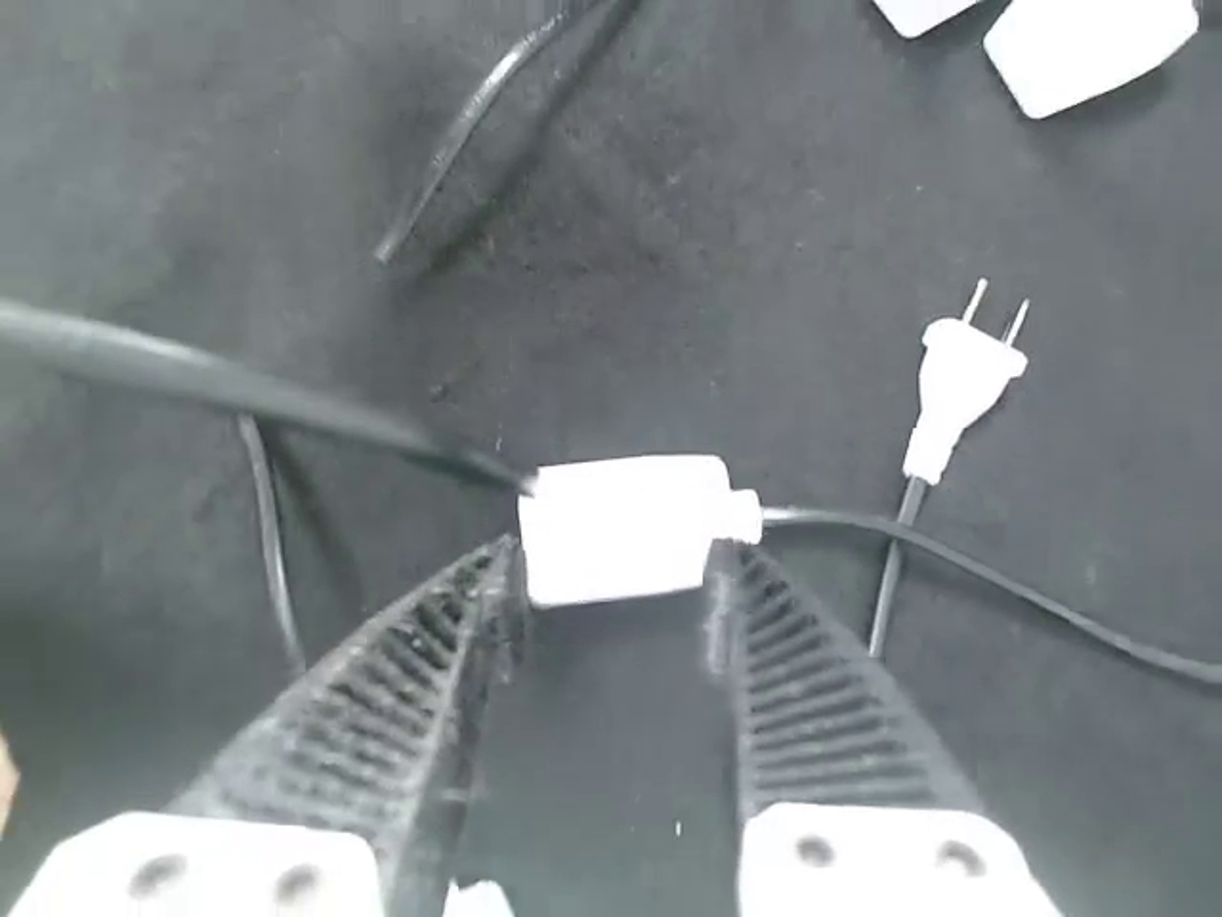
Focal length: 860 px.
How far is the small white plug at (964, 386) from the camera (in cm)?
21.5
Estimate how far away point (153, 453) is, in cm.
21.0
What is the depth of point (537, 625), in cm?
20.5
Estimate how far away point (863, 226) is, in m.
0.23
